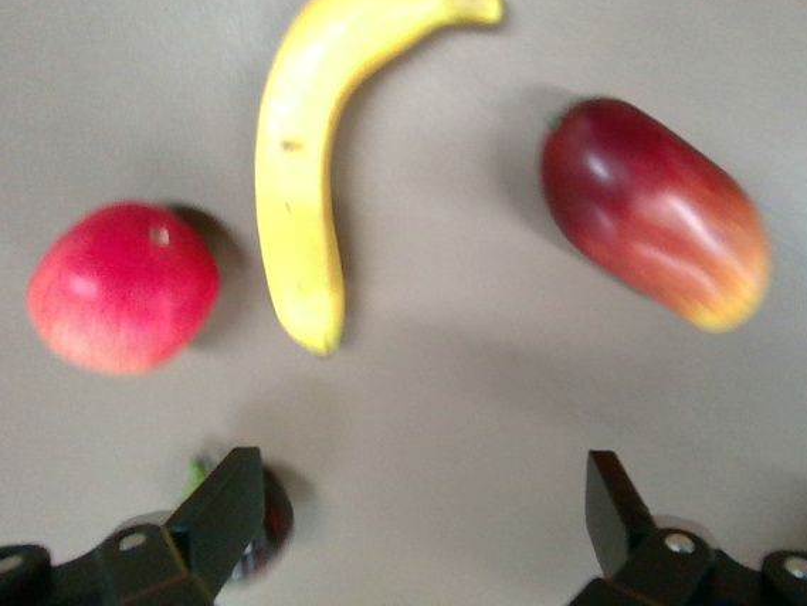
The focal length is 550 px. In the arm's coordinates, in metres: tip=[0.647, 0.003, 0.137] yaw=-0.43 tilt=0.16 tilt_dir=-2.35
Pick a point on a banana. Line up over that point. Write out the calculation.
Banana: pixel (376, 10)
Spot straight below the gripper: (452, 328)
Error right in the picture ~ -0.027 m
Error up in the picture ~ 0.152 m
Picture right, in the arm's axes = (cos(yaw), sin(yaw)) = (cos(-0.43), sin(-0.43)) = (0.909, -0.417)
Picture up, in the arm's axes = (-sin(yaw), cos(yaw)) = (0.417, 0.909)
Move = error right * picture right + error up * picture up = -0.027 * (0.909, -0.417) + 0.152 * (0.417, 0.909) = (0.039, 0.149) m
Goal = tip + move = (0.647, 0.003) + (0.039, 0.149) = (0.686, 0.152) m
Length of the move = sqrt(0.039**2 + 0.149**2) = 0.154 m
Lined up before moving (within 0.02 m)? 0.154 >= 0.02, so no
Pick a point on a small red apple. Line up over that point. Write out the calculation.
Small red apple: pixel (124, 287)
Spot straight below the gripper: (452, 328)
Error right in the picture ~ -0.135 m
Error up in the picture ~ 0.040 m
Picture right, in the arm's axes = (cos(yaw), sin(yaw)) = (cos(-0.43), sin(-0.43)) = (0.909, -0.417)
Picture up, in the arm's axes = (-sin(yaw), cos(yaw)) = (0.417, 0.909)
Move = error right * picture right + error up * picture up = -0.135 * (0.909, -0.417) + 0.040 * (0.417, 0.909) = (-0.106, 0.093) m
Goal = tip + move = (0.647, 0.003) + (-0.106, 0.093) = (0.541, 0.096) m
Length of the move = sqrt((-0.106)**2 + 0.093**2) = 0.141 m
Lined up before moving (within 0.02 m)? 0.141 >= 0.02, so no
